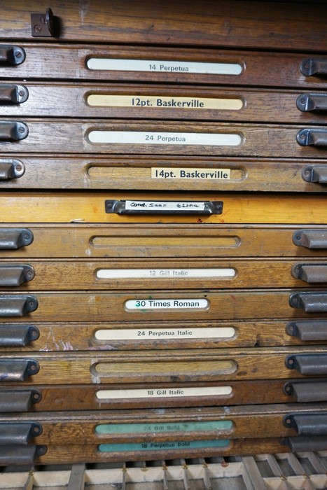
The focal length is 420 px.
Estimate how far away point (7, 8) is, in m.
0.404
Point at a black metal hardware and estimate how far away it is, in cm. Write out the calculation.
Pixel: (164, 208)
Edges: (106, 206), (222, 208)
Size in the image = √((222 - 106)² + (208 - 206)²) = 116 px
True size ≈ 12.5 cm
Depth = focal length · true size / size in the image = 420 · 12.5 / 116 = 45.3 cm
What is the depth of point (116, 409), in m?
0.490
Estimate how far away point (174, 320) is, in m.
0.475
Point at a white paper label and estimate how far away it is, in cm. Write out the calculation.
Pixel: (164, 66)
Edges: (86, 63), (241, 68)
Size in the image = √((241 - 86)² + (68 - 63)²) = 155 px
True size ≈ 16.0 cm
Depth = focal length · true size / size in the image = 420 · 16.0 / 155 = 43.4 cm
